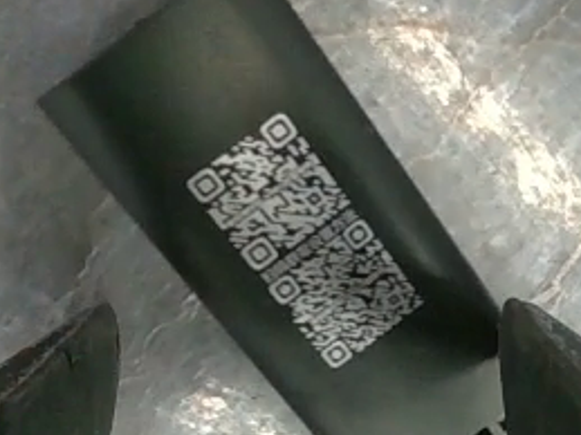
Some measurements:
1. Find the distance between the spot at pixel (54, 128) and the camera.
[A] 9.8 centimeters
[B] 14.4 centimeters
B
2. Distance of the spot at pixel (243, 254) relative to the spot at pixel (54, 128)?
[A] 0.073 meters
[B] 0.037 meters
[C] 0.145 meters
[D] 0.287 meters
B
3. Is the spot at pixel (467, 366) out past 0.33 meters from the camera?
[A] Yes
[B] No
B
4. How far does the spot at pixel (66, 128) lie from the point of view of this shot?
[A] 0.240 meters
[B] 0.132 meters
B
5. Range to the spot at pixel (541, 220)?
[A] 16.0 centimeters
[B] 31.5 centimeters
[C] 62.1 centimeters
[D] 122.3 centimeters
A
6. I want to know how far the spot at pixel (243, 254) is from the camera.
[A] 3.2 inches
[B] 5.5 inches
B
